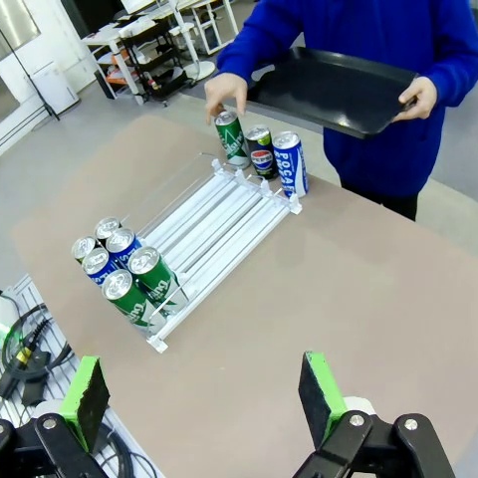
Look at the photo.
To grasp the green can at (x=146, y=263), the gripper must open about 48 millimetres.
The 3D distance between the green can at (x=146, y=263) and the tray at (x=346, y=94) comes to 501 millimetres.
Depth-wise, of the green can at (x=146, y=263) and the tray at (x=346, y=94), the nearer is the green can.
